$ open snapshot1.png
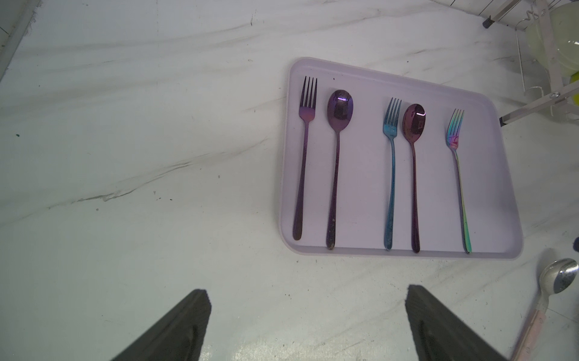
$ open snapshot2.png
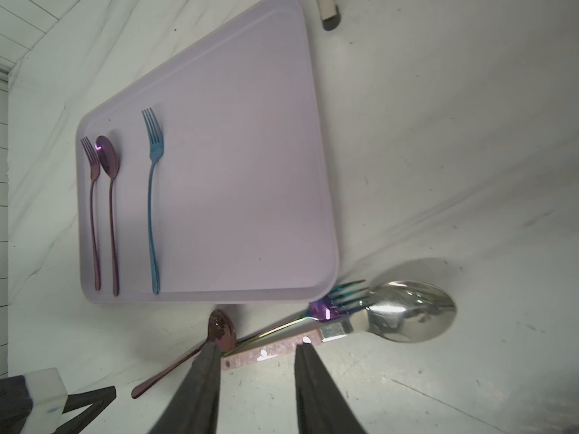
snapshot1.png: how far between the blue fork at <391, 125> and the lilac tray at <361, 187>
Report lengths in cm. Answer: 11.1 cm
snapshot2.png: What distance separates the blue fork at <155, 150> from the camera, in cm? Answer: 29.6 cm
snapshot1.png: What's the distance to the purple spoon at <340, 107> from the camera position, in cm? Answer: 28.9 cm
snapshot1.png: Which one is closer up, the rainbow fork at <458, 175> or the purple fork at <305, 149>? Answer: The purple fork
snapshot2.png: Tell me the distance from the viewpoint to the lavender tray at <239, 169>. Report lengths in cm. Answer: 25.0 cm
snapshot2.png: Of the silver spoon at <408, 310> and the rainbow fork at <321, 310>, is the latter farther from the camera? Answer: Yes
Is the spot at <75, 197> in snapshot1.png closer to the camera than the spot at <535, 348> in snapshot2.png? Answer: No
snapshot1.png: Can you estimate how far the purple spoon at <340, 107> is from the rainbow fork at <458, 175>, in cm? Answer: 22.2 cm
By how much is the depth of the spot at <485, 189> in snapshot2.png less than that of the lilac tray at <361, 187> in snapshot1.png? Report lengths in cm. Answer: 10.6 cm
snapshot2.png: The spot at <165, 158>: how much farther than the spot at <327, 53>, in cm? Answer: 6.8 cm
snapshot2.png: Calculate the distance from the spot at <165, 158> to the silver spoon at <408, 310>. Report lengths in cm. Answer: 29.2 cm
